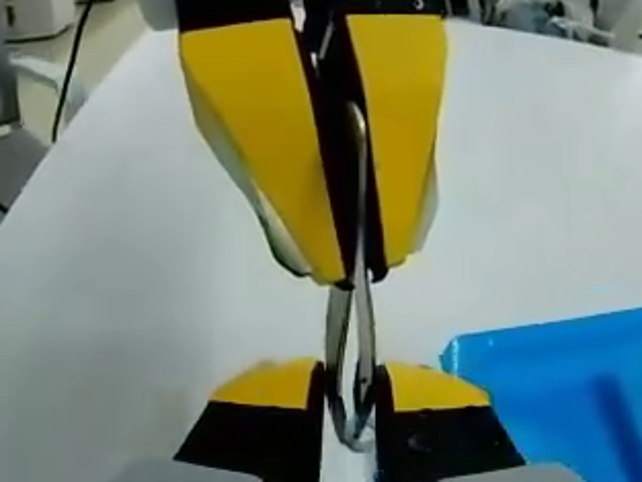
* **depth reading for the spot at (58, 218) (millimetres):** 255
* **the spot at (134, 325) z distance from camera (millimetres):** 208
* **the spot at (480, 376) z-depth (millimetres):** 162
